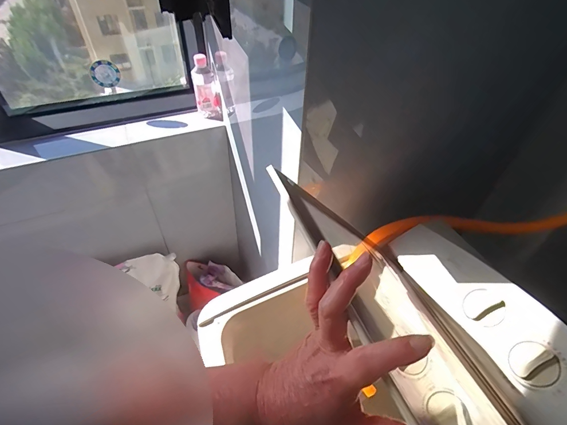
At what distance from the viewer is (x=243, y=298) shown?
1.935 feet

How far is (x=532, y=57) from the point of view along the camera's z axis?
1.976 ft

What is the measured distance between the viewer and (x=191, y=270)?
133.9 cm

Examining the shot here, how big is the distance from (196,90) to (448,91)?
0.665m

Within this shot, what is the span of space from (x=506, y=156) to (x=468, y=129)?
0.155m

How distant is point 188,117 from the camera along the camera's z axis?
1017mm

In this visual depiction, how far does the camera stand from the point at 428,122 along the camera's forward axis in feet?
2.098

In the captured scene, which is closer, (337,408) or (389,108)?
(337,408)

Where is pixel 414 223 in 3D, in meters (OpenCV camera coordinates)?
(0.251, 0.021, 0.631)

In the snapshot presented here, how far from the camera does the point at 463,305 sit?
0.527 metres

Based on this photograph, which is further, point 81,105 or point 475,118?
point 81,105

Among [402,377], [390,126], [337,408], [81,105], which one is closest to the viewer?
[337,408]

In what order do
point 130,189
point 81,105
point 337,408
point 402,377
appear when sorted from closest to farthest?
point 337,408 < point 402,377 < point 81,105 < point 130,189

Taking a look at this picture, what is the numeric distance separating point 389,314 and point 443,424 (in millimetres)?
177

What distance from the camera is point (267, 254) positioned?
4.151 feet

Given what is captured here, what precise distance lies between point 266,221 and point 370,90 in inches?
29.07

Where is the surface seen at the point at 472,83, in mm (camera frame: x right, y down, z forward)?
(354, -240, 618)

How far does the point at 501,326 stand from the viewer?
491 millimetres

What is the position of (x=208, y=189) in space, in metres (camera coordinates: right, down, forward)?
(-0.277, -0.084, 1.228)

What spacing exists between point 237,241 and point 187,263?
0.236m

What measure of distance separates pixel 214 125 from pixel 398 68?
0.583 metres

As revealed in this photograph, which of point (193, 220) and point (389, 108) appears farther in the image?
point (193, 220)

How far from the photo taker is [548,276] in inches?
25.90
